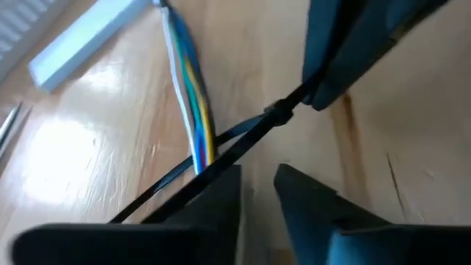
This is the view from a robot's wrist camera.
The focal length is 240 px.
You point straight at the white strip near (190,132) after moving 35 mm to the left and 14 mm up.
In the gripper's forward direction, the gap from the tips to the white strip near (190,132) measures 22 mm.
